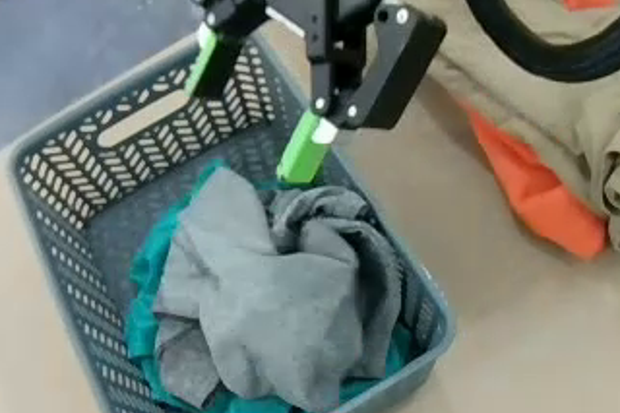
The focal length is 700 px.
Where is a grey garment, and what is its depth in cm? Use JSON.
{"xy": [278, 303], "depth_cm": 42.9}
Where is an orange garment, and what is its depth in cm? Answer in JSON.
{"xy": [545, 206], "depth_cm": 55.0}
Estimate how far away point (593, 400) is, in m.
0.519
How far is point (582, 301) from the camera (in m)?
0.547
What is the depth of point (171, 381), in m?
0.516
